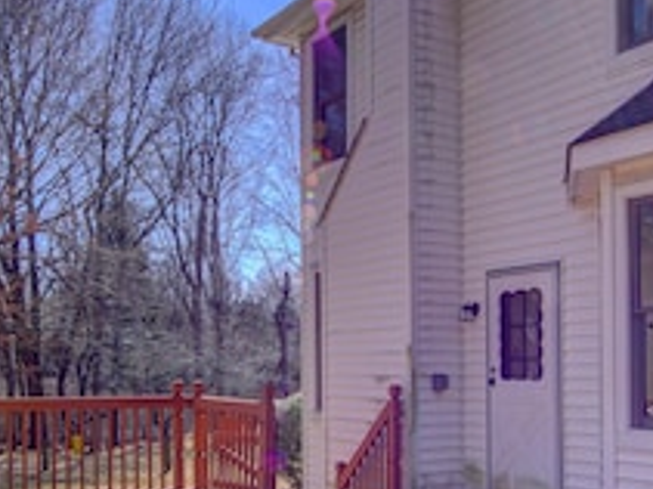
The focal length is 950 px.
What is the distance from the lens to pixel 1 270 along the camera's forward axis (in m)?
16.2

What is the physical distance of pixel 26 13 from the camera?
1617cm

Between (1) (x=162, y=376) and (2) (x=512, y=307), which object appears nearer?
(2) (x=512, y=307)

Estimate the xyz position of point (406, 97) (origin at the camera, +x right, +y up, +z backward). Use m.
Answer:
(0.65, 1.18, -8.04)

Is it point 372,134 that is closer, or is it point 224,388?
point 372,134

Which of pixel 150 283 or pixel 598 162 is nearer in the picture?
pixel 598 162

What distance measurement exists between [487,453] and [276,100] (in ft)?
49.5

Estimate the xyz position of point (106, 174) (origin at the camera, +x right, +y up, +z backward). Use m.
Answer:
(-4.09, 1.24, -17.72)

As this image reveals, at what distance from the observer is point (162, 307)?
1877cm

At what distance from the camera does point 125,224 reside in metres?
18.0

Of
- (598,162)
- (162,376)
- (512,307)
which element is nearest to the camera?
(598,162)

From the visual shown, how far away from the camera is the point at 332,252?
9.10 meters

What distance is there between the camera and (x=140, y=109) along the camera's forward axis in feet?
61.2

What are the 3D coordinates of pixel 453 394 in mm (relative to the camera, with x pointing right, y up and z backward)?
(1048, -1265, -7877)

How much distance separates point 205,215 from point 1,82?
595 centimetres

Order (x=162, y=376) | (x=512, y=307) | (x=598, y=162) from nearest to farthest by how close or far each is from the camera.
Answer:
(x=598, y=162) < (x=512, y=307) < (x=162, y=376)

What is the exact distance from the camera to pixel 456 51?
27.3ft

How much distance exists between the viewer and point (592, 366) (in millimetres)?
6797

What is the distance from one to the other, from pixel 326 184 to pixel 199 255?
458 inches

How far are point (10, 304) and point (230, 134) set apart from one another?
23.1ft

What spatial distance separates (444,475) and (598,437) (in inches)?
61.6

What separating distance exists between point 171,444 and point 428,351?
9.51ft

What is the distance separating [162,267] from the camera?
19.8 meters
